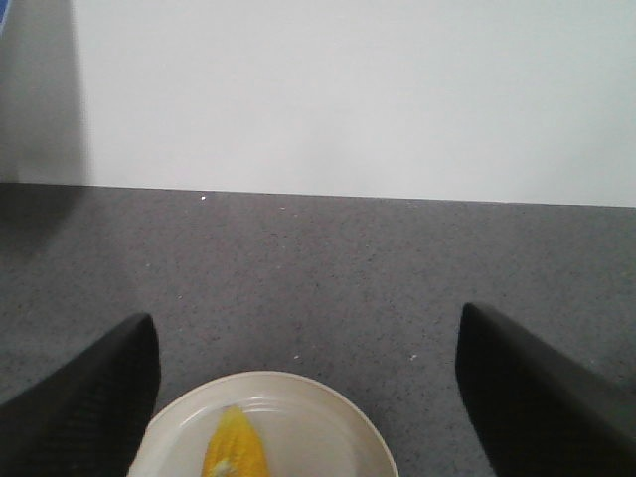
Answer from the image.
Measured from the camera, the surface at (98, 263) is 549 mm away.
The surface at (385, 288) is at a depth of 528 mm.
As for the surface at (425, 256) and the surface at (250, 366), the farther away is the surface at (425, 256).
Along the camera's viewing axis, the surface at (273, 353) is 453 mm out.
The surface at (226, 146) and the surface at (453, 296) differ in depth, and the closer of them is the surface at (453, 296).
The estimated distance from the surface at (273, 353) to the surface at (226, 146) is 299 mm.
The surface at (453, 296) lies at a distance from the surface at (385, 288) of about 72 mm.
